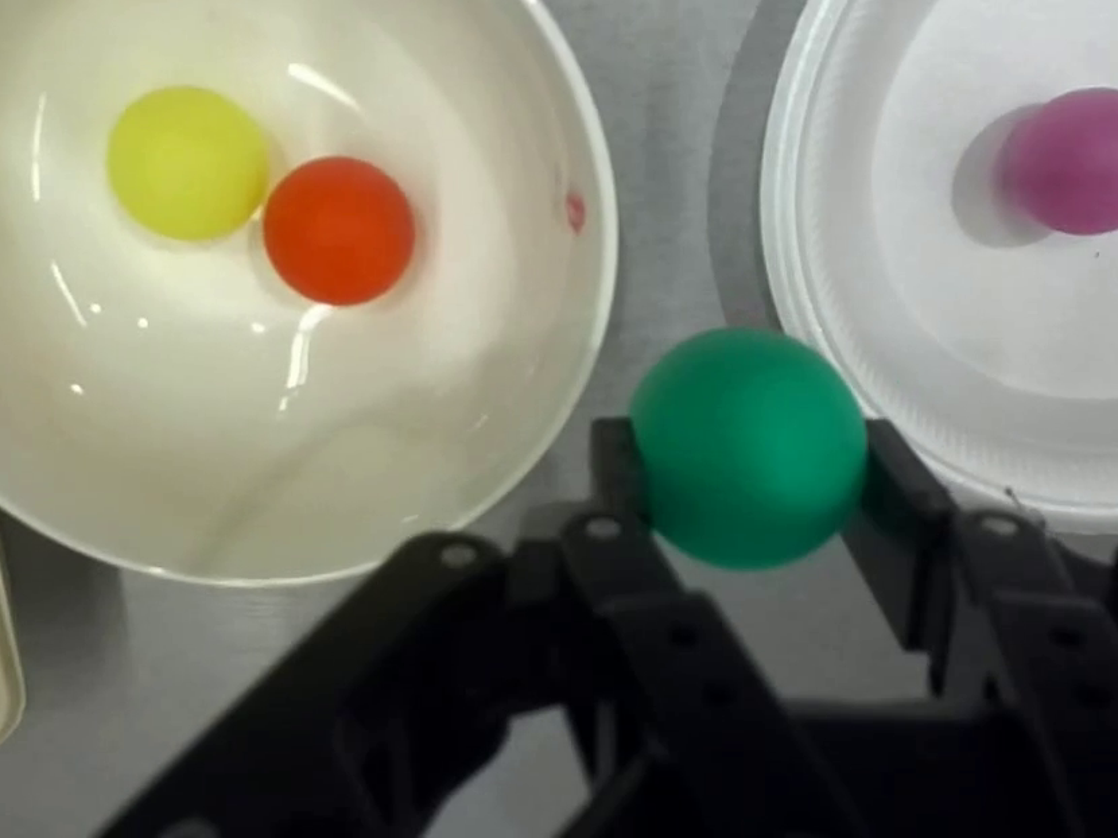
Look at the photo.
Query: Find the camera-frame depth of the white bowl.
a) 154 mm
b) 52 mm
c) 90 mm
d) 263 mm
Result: d
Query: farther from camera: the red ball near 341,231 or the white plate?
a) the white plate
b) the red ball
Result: a
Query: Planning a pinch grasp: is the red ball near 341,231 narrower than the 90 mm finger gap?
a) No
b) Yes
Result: b
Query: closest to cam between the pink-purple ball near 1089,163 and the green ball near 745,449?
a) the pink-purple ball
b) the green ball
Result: b
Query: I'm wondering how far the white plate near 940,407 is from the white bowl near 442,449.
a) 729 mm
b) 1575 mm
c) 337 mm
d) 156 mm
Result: d
